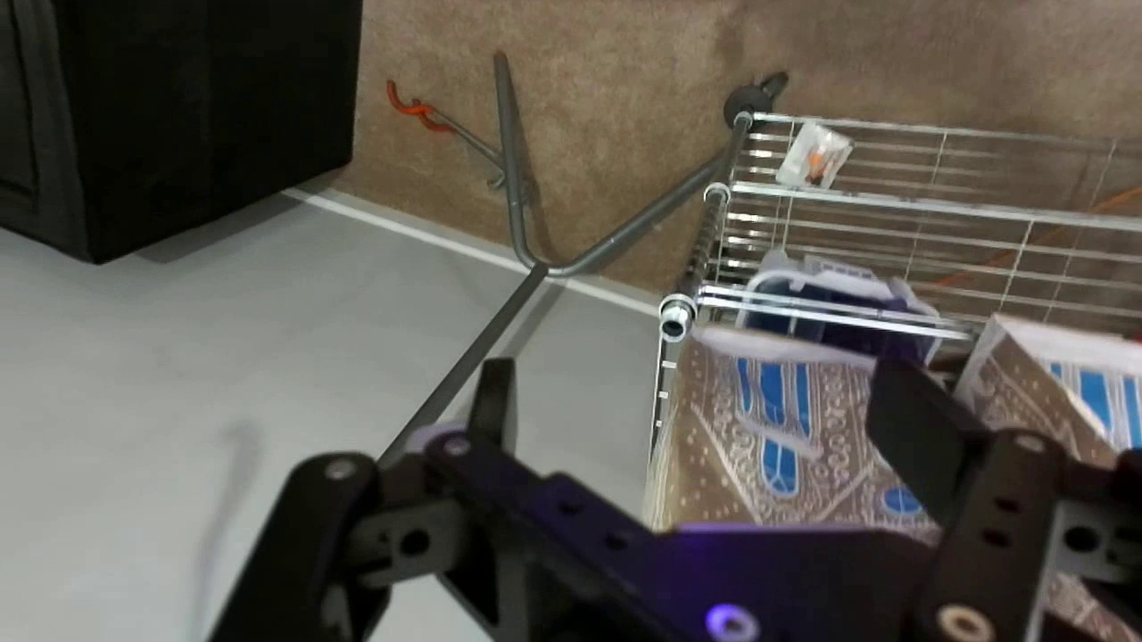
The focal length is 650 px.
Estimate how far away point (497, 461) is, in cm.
11.1
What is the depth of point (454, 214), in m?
1.65
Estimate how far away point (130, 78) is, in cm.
102.1
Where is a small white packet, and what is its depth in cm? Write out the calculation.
Location: (823, 148)
Edge pixels: (789, 147), (837, 172)
Apparent size = √((837 - 789)² + (172 - 147)²) = 54 px
True size ≈ 9.2 cm
Depth = focal length · true size / apparent size = 650 · 9.2 / 54 = 110.7 cm
